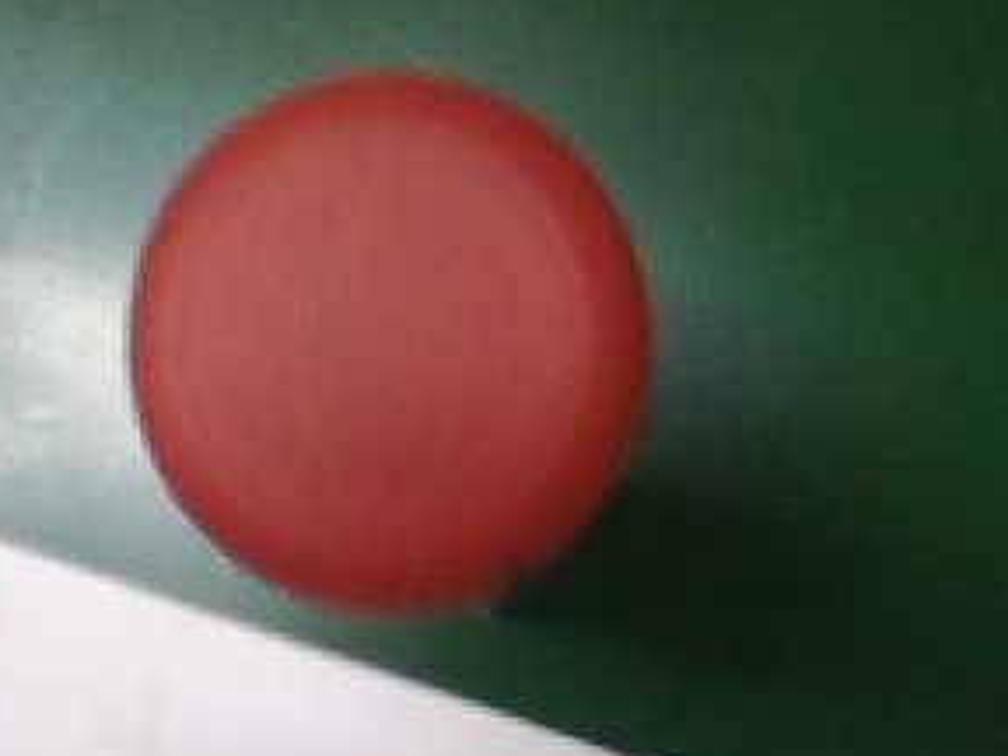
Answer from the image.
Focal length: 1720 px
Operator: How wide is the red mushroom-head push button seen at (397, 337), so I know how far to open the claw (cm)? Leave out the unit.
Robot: 2.7
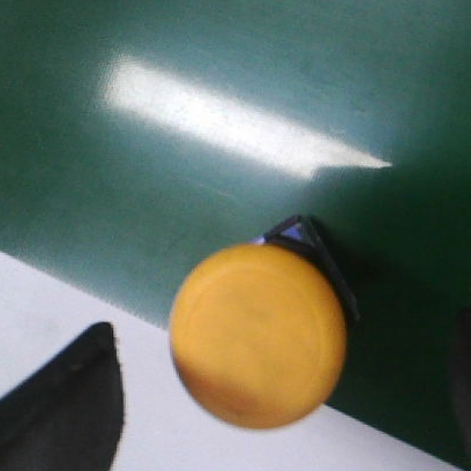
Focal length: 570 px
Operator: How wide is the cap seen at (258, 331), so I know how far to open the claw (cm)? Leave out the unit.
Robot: 3.5
